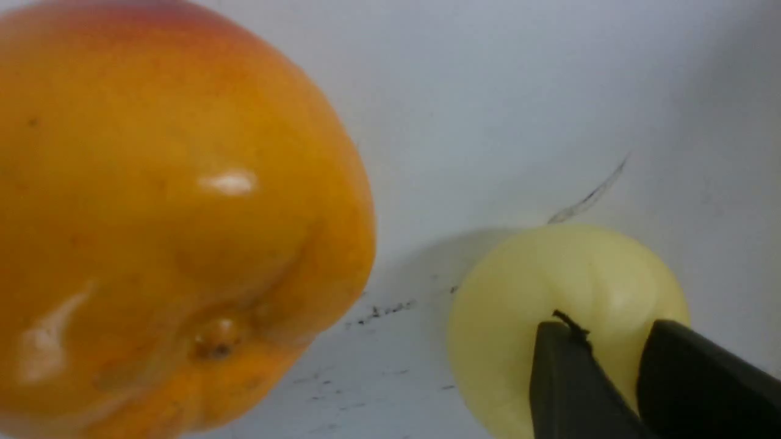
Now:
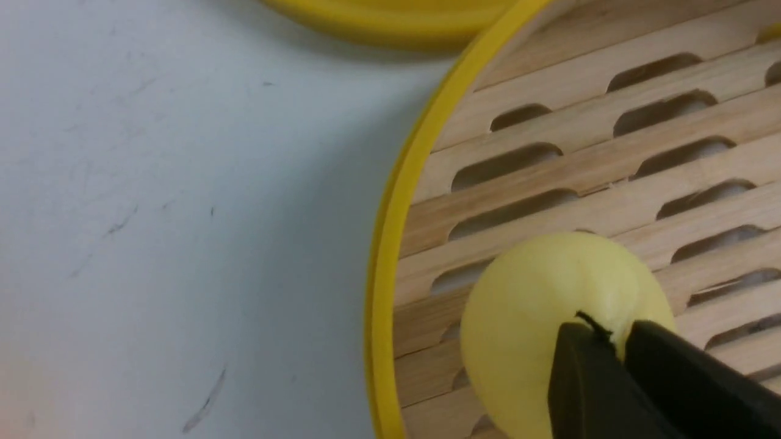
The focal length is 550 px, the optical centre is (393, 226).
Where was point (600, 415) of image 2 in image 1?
on the gripper
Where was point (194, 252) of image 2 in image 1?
out of view
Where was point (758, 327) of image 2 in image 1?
out of view
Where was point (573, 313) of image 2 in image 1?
moved
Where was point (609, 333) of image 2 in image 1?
on the gripper
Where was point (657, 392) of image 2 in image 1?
on the gripper
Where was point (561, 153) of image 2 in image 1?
out of view
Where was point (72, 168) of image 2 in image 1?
out of view
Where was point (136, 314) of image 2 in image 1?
[535, 37]
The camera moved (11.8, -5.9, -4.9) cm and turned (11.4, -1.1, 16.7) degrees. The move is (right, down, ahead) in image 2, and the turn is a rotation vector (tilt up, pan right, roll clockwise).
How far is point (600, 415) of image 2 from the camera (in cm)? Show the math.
Same point in image 1: it moves with the camera, so can't triangulate
Depth ≈ 8.5 cm
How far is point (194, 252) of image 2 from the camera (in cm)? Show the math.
Same point in image 1: out of view, so can't triangulate
Depth ≈ 19.7 cm
